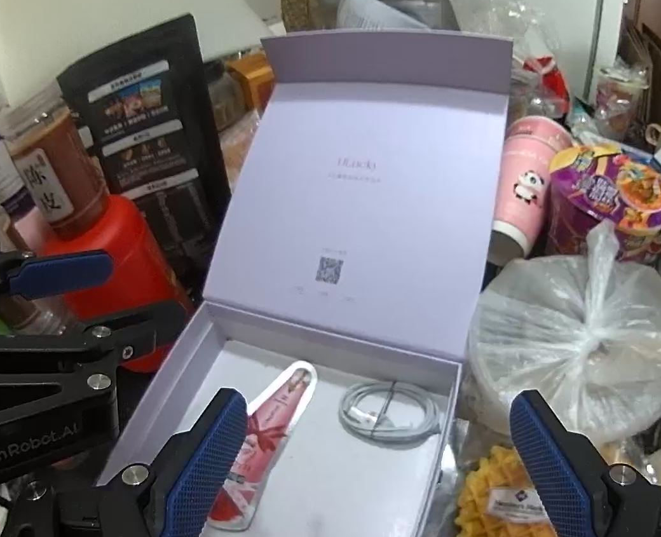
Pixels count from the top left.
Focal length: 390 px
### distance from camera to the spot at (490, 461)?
around 8.4 in

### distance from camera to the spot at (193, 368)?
around 12.6 in

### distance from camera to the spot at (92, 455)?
around 11.5 in

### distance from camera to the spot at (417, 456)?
around 10.1 in

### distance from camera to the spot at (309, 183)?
around 12.5 in

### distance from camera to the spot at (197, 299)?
around 15.8 in

